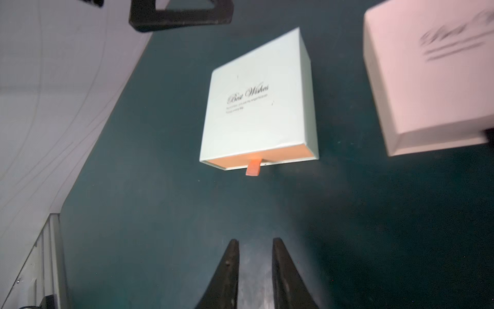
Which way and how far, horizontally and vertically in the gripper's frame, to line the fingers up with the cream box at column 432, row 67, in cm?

8.5 right / 8.5 up

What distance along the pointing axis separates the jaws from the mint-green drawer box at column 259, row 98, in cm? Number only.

7.7

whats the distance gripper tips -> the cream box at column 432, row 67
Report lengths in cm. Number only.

12.4

